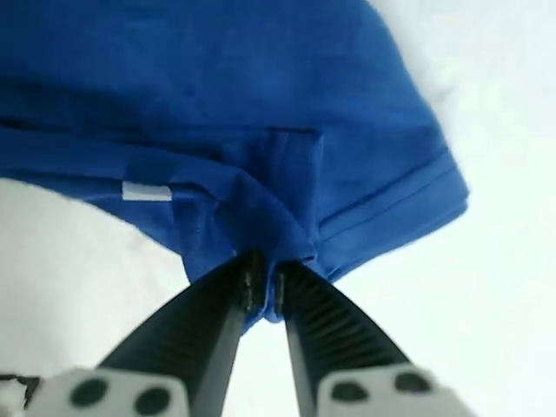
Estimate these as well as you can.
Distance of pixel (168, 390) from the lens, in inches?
Roughly 2.8 in.
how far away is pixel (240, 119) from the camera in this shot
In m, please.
Its depth is about 0.147 m.
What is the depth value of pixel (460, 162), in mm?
170 mm from the camera.
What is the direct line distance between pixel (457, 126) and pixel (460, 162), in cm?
Roughly 1.7 cm in a straight line.
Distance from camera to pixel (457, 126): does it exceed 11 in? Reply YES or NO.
NO
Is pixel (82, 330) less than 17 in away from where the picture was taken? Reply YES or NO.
YES
